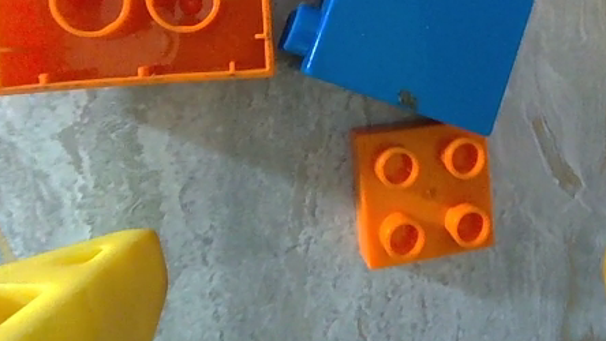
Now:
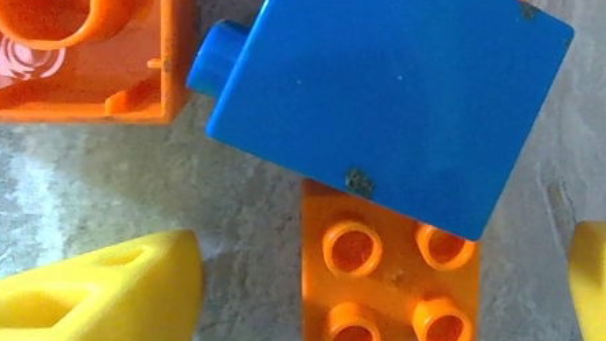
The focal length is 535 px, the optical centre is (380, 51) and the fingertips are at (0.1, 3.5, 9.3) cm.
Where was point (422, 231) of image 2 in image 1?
[446, 151]
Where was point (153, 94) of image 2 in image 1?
[259, 57]
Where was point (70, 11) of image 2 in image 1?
[196, 8]
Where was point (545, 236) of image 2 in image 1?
[535, 160]
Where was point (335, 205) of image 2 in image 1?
[380, 140]
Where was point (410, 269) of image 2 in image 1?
[439, 183]
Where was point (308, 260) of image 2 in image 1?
[365, 179]
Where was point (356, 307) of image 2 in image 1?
[404, 214]
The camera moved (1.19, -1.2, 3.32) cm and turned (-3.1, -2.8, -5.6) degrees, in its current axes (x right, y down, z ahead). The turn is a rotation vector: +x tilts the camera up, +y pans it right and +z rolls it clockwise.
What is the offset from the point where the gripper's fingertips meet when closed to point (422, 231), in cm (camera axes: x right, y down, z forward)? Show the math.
Same point in image 1: (446, 151)
Lens distortion: small
With the camera's turn undone = (446, 151) rotated by (3.1, 2.8, 5.6) degrees = (463, 129)
Parallax in y = 129 - 231 = -102 px
Pixels from centre = 129 - 51 = 78 px
Depth = (focal length * move down - pixels from centre * move ahead) / parallax = (535 * (-1.2) - 78 * 3.32) / (-102) = (-642 - 258.96) / (-102) = -900.96 / (-102) = 8.8 cm
Right of the camera = (x - centre x) * depth / focal length = (422 - 380) * 8.8 / 535 = 0.7 cm
Down from the camera = (y - centre y) * depth / focal length = (231 - 51) * 8.8 / 535 = 3.0 cm
Offset = (right, down, depth) - fingertips = (0.7, 3.0, 8.8) - (0.1, 3.5, 9.3) = (0.6, -0.5, -0.5) cm
Between the fingers? yes
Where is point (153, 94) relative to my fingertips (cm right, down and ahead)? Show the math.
Same point in image 1: (259, 57)
Lens distortion: small
With the camera's turn undone = (259, 57) rotated by (3.1, 2.8, 5.6) degrees = (287, 18)
Parallax in x = 287 - 153 = 134 px
Pixels from centre = 287 - 380 = -93 px
Depth = (focal length * move right - pixels from centre * move ahead) / parallax = (535 * 1.19 - (-93) * 3.32) / 134 = (636.65 - (-308.76)) / 134 = 945.41 / 134 = 7.1 cm
Right of the camera = (x - centre x) * depth / focal length = (153 - 380) * 7.1 / 535 = -3.0 cm
Down from the camera = (y - centre y) * depth / focal length = (94 - 51) * 7.1 / 535 = 0.6 cm
Offset = (right, down, depth) - fingertips = (-3.0, 0.6, 7.1) - (0.1, 3.5, 9.3) = (-3.1, -2.9, -2.2) cm
Between the fingers? no
